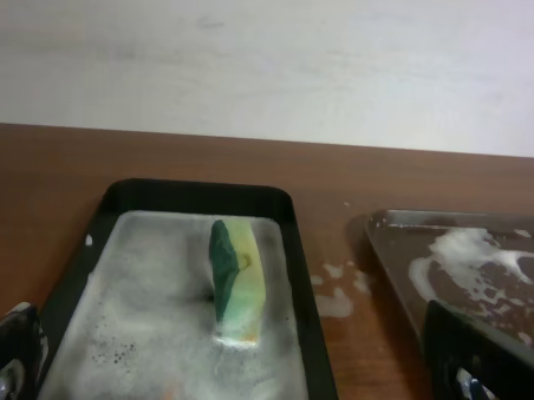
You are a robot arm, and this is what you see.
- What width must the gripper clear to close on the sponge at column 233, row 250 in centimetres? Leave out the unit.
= 3.8
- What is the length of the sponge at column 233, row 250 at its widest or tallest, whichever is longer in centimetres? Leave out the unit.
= 10.2
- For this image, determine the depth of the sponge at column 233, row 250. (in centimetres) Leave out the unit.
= 30.9
